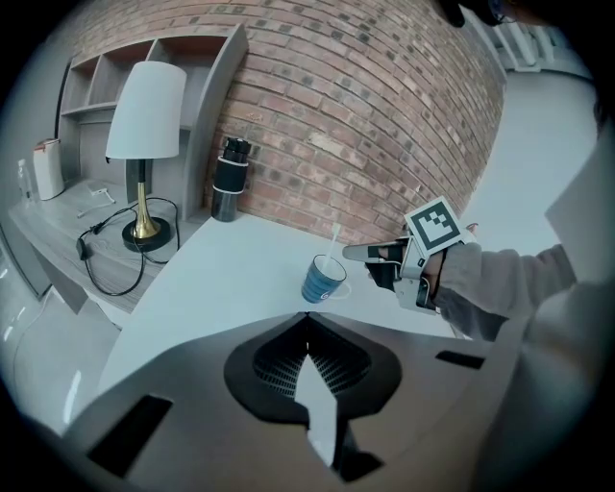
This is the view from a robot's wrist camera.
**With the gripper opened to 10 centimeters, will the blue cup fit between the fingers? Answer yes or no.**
Yes

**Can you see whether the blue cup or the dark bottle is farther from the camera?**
dark bottle

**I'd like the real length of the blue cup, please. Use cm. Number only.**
11.1

